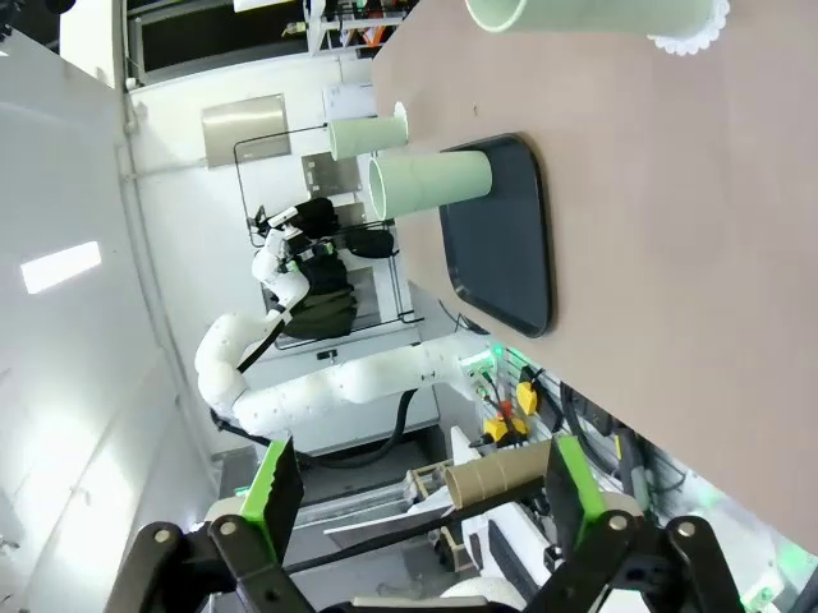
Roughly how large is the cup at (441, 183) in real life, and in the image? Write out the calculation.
True size ≈ 17.2 cm
Edges: (369, 189), (490, 180)
Size in pixels = √((490 - 369)² + (189 - 180)²) = 121 px
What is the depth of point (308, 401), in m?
1.03
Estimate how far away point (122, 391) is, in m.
2.73
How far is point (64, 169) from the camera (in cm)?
217.2
